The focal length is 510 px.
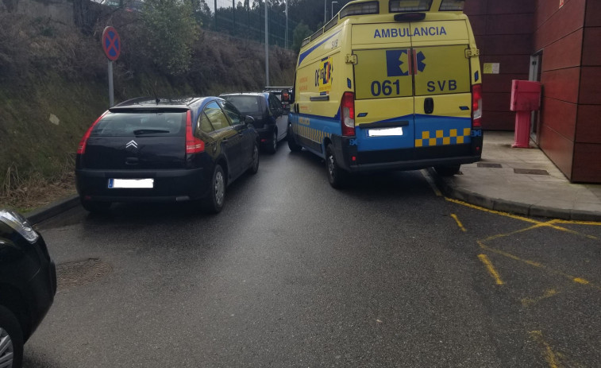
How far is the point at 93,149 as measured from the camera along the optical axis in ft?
21.0

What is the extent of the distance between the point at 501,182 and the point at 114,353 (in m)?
6.69

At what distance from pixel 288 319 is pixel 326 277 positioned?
2.91 ft

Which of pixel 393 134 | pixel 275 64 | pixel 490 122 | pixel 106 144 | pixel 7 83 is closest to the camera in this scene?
pixel 106 144

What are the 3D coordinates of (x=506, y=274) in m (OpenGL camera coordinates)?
(1.88, -0.83, -4.62)

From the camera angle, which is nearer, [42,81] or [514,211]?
[514,211]

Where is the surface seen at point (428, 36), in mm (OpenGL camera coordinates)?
(1904, 2187, -7535)

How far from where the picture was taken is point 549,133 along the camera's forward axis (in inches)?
412

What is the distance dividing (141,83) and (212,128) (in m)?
9.29

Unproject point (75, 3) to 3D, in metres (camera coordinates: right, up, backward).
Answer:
(-6.12, 4.91, -13.77)

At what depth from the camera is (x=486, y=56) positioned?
1561cm

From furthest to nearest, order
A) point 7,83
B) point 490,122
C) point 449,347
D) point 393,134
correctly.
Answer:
point 490,122, point 7,83, point 393,134, point 449,347

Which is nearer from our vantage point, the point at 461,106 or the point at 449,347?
the point at 449,347

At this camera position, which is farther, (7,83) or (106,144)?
(7,83)

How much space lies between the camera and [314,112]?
9.62m

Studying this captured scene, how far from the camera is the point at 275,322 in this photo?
376 cm

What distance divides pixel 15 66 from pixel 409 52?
7459 millimetres

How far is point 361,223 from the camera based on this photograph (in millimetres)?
6434

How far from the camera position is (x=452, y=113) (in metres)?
7.65

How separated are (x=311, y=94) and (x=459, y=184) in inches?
132

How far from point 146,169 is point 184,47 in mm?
11068

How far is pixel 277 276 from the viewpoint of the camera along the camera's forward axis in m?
4.68

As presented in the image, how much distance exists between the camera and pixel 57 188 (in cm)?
809
